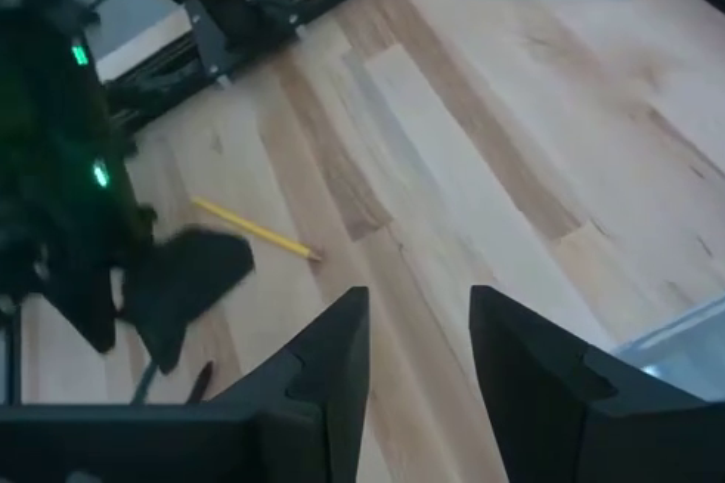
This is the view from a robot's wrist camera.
Q: distance left right from fingers to the yellow pencil (centimeters)? Leave out the unit. Use signs: + is left.
A: 15.6
Q: Estimate how much forward motion is left before the fingertips draw level with the yellow pencil. In centimeters, please. Leave out the unit.
A: 34.7
